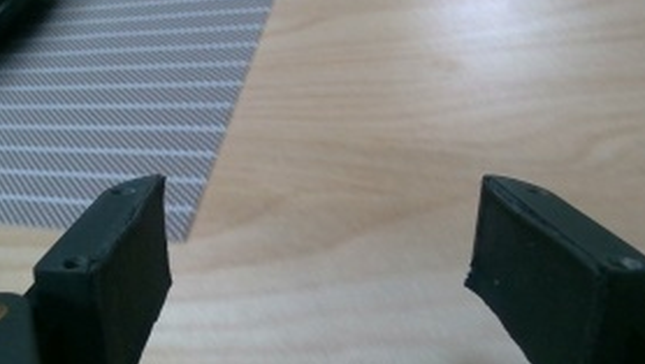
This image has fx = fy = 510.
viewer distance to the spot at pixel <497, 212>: 4 in.
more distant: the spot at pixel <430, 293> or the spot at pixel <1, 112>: The spot at pixel <1, 112>.
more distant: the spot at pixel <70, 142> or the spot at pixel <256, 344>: The spot at pixel <70, 142>.
